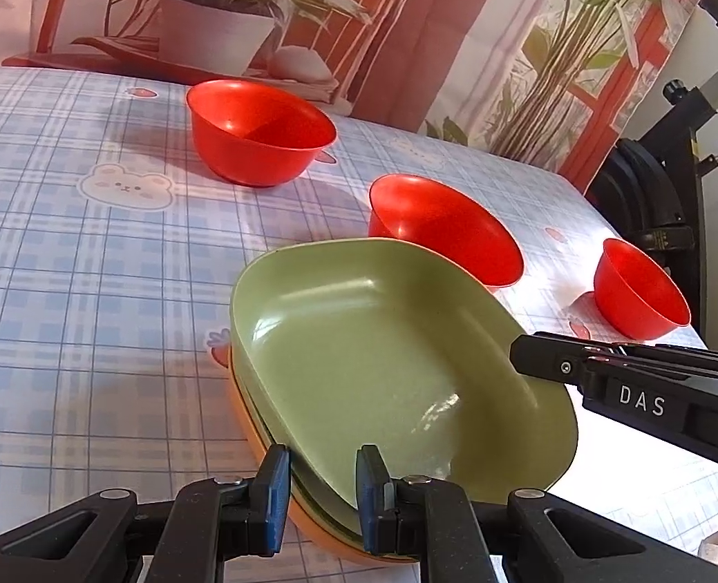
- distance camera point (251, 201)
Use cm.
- 37.5 centimeters
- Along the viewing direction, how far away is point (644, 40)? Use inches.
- 28.5 inches
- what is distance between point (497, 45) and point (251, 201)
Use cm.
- 52.3 centimeters
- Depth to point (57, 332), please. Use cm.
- 22.8 centimeters
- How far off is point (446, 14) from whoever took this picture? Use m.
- 0.639 meters
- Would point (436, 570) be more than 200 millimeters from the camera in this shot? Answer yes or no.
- no
